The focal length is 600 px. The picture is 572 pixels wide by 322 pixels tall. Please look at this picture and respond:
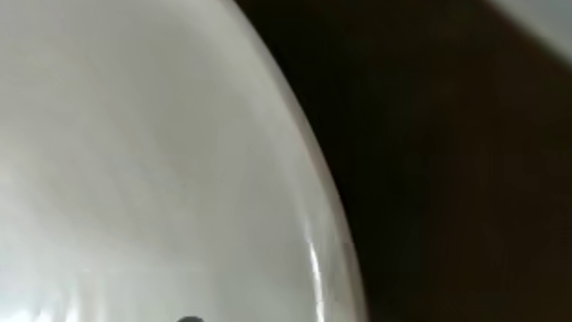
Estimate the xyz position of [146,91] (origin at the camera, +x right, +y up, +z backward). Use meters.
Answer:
(-0.025, 0.013, -0.109)

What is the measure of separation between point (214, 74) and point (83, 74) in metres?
0.027

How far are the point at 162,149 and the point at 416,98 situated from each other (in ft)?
0.152

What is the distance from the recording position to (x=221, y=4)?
0.106 metres

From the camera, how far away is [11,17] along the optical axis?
0.117m

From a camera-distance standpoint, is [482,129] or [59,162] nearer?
[482,129]

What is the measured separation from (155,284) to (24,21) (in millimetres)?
57

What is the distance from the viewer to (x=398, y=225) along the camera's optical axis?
10.6 centimetres

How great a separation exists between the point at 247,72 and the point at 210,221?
2.7cm

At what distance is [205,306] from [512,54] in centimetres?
7.1

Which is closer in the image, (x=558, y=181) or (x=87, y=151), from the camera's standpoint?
(x=558, y=181)

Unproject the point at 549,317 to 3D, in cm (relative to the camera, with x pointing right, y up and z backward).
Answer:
(4.4, -2.6, -10.0)

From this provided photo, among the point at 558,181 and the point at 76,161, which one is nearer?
the point at 558,181

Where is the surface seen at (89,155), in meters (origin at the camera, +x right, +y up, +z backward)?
(-0.038, 0.001, -0.116)

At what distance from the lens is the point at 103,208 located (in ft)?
0.382

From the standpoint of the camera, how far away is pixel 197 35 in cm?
10.5

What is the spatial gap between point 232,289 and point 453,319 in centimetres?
4.0

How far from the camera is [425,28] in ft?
0.326

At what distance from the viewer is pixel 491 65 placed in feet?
0.317

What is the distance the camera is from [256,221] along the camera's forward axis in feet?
0.347

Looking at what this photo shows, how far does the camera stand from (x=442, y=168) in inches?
4.03
